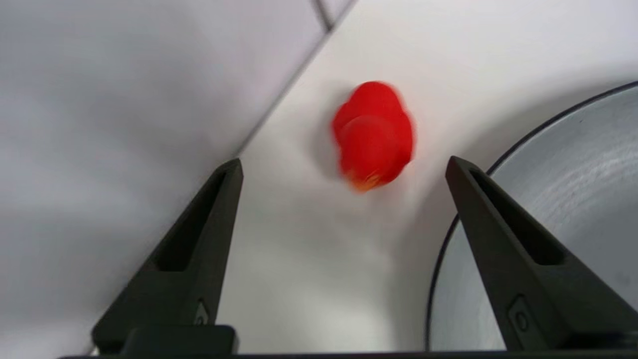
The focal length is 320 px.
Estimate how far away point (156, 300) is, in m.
0.07
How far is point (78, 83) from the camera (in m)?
0.12
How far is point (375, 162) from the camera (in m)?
0.14
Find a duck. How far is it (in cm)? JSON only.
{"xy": [373, 134], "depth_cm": 14.2}
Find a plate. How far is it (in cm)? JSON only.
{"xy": [573, 209], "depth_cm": 14.5}
